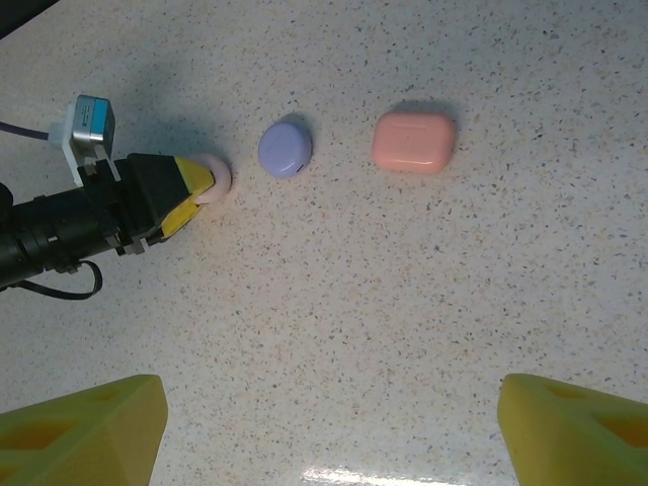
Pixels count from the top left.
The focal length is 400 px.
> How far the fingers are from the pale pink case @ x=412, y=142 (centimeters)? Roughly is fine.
23 centimeters.
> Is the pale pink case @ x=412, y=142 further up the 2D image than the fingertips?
Yes.
